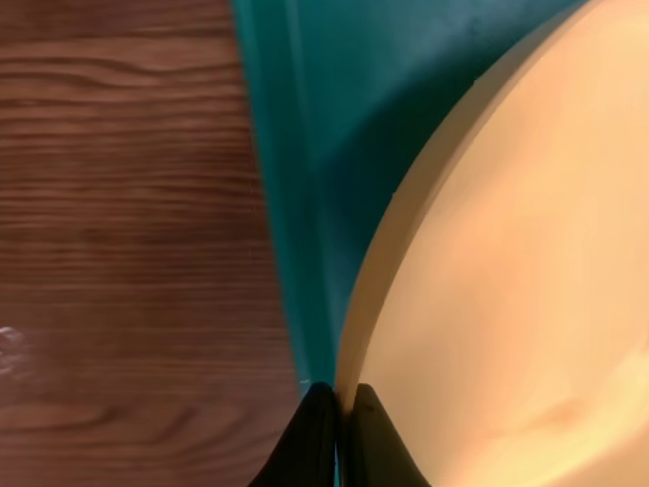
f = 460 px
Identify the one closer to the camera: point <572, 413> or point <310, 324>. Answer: Point <572, 413>
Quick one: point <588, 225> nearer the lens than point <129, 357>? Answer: Yes
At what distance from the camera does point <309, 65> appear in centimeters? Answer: 16.3cm
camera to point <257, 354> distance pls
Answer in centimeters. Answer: 20.5cm
